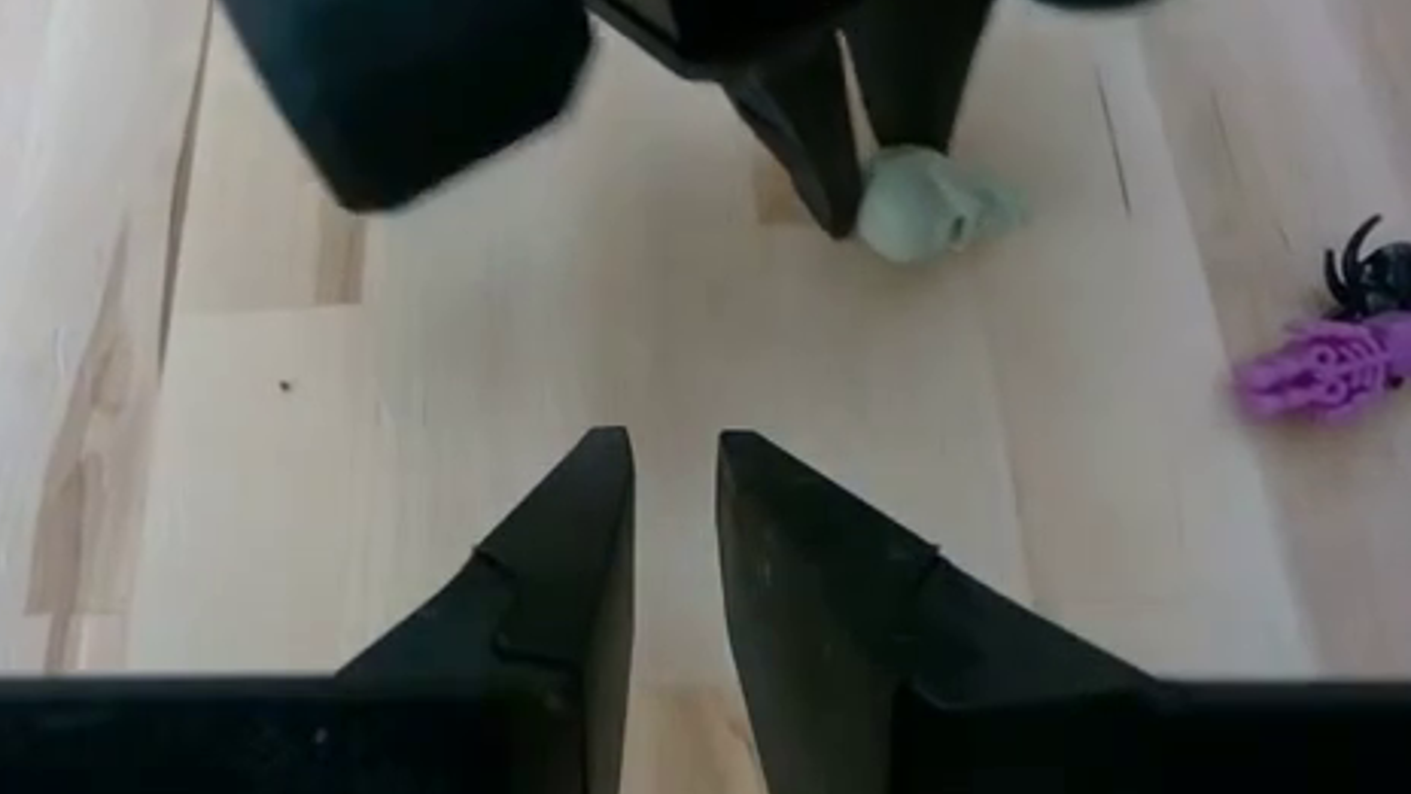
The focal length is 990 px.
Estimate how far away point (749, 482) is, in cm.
9.0
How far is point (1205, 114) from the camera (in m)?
0.214
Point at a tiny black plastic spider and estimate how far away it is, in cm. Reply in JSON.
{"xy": [1385, 281], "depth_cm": 19.0}
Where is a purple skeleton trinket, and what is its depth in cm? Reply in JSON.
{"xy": [1330, 372], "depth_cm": 18.0}
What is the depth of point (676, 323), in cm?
20.7
